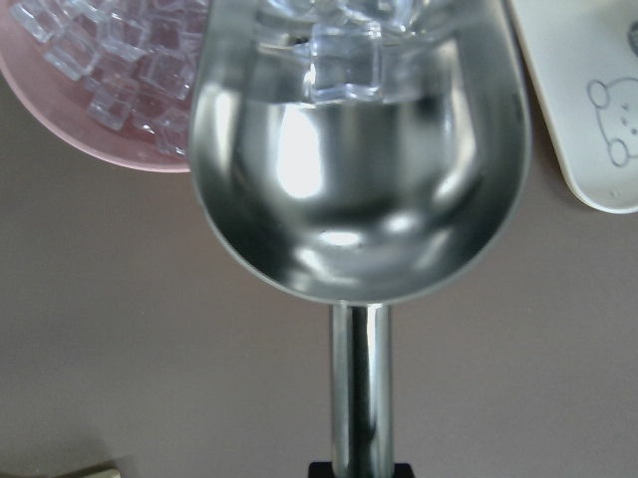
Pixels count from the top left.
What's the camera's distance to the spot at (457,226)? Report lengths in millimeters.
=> About 126mm.
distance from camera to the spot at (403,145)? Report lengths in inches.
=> About 5.0in.
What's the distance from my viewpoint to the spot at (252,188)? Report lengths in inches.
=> About 5.0in.
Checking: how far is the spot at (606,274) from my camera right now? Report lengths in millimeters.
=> About 297mm.
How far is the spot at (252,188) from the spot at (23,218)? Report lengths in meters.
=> About 0.269m.
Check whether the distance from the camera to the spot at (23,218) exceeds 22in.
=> No.
